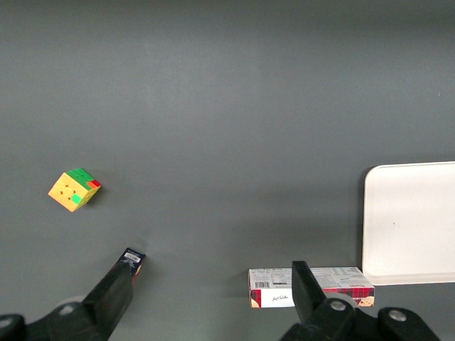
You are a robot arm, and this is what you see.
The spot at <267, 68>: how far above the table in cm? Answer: 0.0
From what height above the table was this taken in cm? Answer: 55.8
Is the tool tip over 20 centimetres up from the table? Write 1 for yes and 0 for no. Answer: 1
